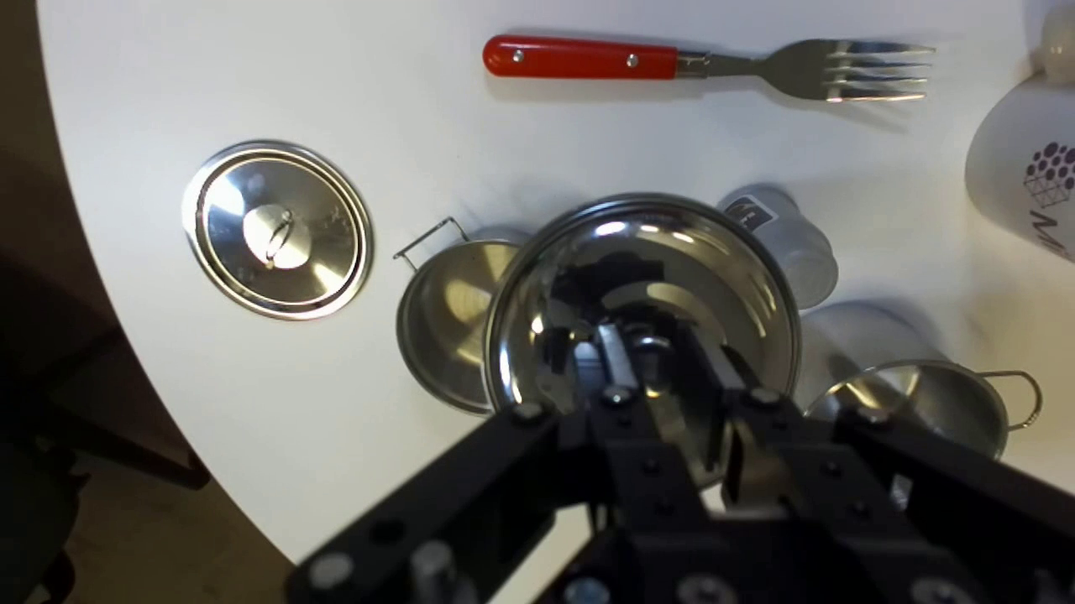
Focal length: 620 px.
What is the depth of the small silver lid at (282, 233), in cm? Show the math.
True size ~ 9.9 cm
Opposite edges: (209, 160), (348, 299)
Size in the image = sqrt((348 - 209)**2 + (299 - 160)**2) = 197 px
Depth = focal length * true size / size in the image = 620 * 9.9 / 197 = 31.2 cm
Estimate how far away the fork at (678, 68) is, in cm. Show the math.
True size ~ 20.1 cm
Opposite edges: (486, 66), (921, 72)
Size in the image = sqrt((921 - 486)**2 + (72 - 66)**2) = 435 px
Depth = focal length * true size / size in the image = 620 * 20.1 / 435 = 28.6 cm
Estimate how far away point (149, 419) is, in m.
1.429
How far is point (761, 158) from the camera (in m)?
0.305
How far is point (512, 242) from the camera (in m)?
0.302
